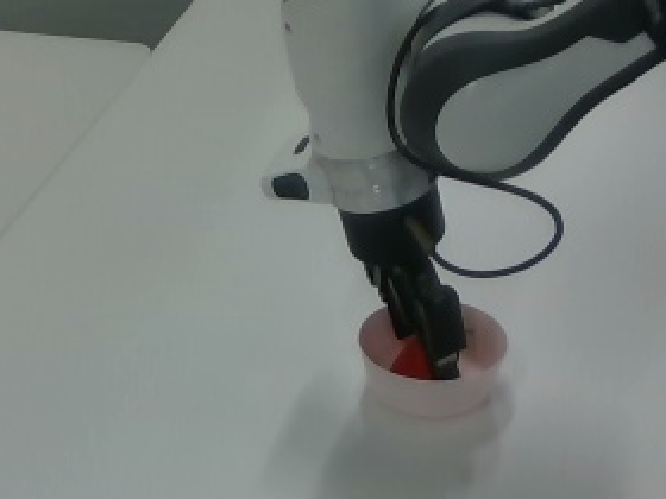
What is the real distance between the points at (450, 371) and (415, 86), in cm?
29.5
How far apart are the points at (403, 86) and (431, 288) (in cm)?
16.2
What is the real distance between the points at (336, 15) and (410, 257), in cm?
20.6
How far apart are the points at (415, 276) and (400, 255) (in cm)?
2.3
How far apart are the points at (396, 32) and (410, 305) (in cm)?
23.1
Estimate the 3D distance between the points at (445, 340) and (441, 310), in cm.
4.3
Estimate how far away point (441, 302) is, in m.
1.060
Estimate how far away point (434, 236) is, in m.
1.068
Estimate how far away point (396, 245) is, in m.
1.061
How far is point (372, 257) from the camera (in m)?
1.076
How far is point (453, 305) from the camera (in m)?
1.063
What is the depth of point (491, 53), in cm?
87.0
